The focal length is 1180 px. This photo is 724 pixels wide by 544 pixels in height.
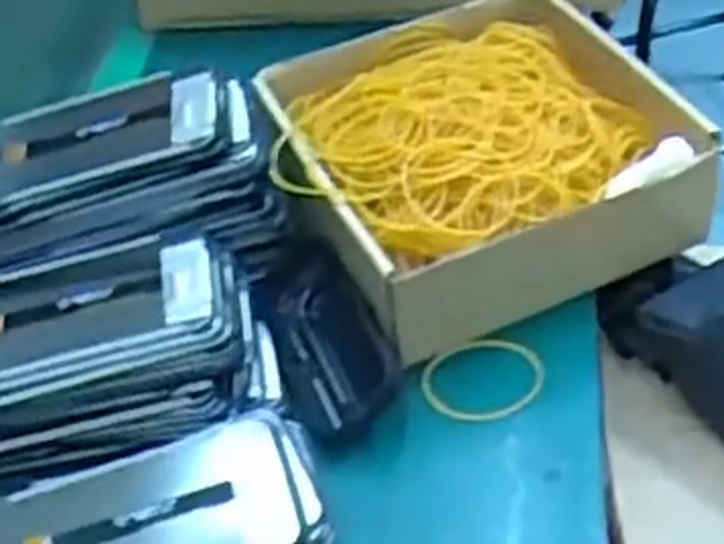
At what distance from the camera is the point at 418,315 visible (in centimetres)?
58.0

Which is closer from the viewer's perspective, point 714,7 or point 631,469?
point 631,469

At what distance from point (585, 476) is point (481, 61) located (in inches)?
9.27

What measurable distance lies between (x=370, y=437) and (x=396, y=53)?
9.42 inches

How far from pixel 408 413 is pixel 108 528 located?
0.151m

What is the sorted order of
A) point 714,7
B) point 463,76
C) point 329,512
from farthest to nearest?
point 714,7 → point 463,76 → point 329,512

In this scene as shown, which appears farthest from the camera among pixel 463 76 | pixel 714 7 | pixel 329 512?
pixel 714 7

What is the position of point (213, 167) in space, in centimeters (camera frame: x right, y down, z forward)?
(-7.5, -5.3, 59.7)

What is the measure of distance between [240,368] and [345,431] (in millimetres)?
60

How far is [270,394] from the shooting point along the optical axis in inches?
23.41

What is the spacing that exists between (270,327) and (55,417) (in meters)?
0.120

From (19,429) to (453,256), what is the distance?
0.223 metres

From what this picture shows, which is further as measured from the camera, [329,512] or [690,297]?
[690,297]

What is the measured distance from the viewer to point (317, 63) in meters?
0.681

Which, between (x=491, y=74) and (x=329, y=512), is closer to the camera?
(x=329, y=512)

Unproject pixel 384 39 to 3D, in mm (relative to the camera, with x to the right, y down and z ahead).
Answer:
(13, -134, 681)

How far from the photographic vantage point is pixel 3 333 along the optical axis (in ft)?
1.889

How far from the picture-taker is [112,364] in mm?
554

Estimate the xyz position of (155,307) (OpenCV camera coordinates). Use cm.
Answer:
(-10.1, 1.7, 57.5)

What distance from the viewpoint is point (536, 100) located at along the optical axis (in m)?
0.639

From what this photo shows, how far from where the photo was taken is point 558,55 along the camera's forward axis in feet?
2.212

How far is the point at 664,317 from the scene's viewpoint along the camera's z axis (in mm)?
599

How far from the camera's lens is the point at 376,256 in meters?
0.567
